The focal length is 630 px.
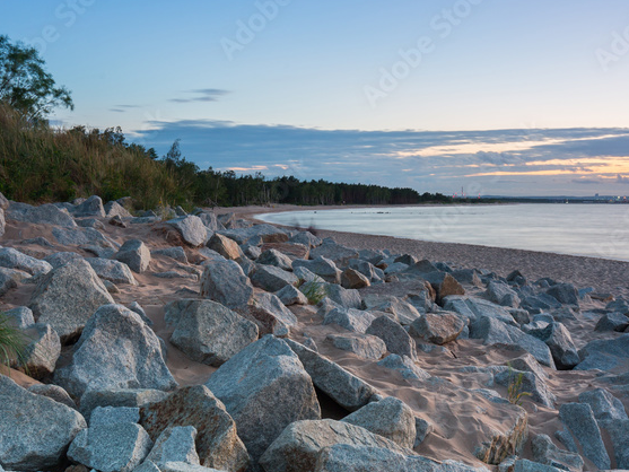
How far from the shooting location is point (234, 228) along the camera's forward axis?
44.0 ft

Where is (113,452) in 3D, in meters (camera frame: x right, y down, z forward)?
(-0.93, 1.01, 3.02)

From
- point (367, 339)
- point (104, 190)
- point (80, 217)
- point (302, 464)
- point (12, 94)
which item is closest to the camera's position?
point (302, 464)

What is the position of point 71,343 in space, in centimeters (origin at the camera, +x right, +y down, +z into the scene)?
(-170, 76, 454)

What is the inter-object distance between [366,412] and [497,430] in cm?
101

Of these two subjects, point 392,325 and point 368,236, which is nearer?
point 392,325

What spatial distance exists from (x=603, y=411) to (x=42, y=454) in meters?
3.83

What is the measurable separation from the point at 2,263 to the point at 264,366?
3.15 meters

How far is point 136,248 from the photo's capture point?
267 inches

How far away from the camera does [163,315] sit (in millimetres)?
5173

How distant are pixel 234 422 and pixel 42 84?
24259 mm

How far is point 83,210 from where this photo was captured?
9.81 meters

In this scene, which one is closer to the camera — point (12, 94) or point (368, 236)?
point (12, 94)

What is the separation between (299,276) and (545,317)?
3636mm

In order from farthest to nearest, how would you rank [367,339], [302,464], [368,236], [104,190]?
[368,236] → [104,190] → [367,339] → [302,464]

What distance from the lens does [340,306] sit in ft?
21.7

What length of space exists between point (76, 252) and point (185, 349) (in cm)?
306

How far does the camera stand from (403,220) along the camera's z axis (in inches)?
1953

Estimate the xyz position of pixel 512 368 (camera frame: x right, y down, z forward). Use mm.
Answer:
(1725, 1156, 5405)

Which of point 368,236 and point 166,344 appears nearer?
point 166,344

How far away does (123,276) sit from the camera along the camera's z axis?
6114mm

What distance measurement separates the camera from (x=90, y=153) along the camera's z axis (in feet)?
43.7

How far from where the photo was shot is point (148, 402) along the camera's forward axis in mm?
3471
